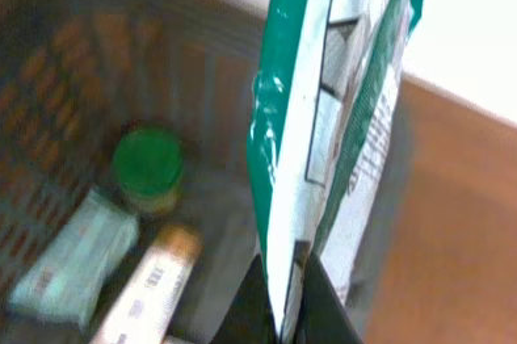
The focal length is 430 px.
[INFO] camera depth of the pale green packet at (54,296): 40.1 cm
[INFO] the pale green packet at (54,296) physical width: 6.5 cm
